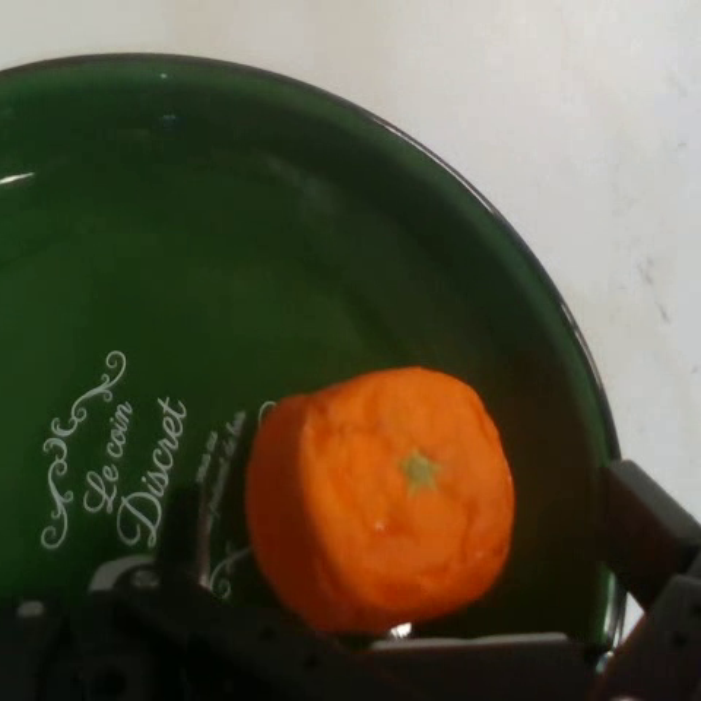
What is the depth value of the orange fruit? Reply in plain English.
Close to 18.9cm.
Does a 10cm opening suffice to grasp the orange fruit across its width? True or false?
true
